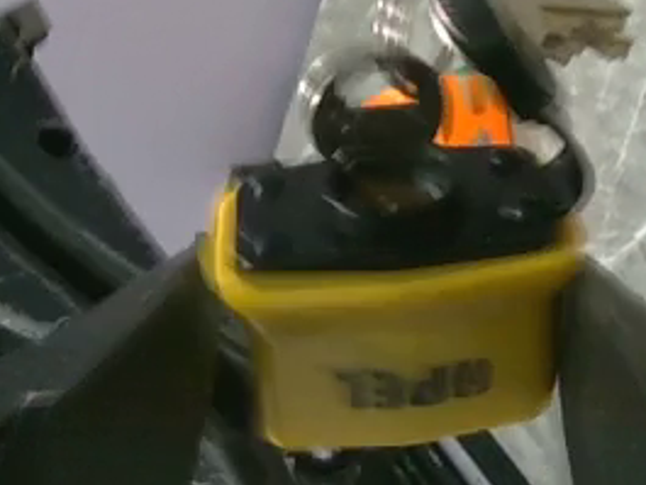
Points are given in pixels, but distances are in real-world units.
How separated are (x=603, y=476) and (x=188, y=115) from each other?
24.75 inches

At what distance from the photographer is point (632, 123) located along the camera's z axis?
43.0cm

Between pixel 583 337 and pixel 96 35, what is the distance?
0.577 metres

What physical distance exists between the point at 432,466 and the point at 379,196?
465 millimetres

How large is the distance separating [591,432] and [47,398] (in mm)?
61

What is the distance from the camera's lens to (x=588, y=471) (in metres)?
0.115

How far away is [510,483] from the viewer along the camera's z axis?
516 mm

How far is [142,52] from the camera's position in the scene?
0.664 metres

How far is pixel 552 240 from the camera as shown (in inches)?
4.90

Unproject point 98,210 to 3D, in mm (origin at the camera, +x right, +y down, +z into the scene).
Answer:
(-42, -6, 189)

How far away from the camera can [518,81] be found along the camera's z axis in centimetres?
12.5

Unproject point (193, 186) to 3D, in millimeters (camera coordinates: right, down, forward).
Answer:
(-98, -44, 751)

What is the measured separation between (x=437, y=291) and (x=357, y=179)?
1.8cm

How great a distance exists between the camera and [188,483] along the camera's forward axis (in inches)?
5.22

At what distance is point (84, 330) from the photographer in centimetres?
11.0

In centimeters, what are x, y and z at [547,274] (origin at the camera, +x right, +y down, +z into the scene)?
(2.9, 0.4, 12.3)

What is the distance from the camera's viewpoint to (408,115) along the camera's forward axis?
0.119m

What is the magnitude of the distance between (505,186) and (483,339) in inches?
0.81
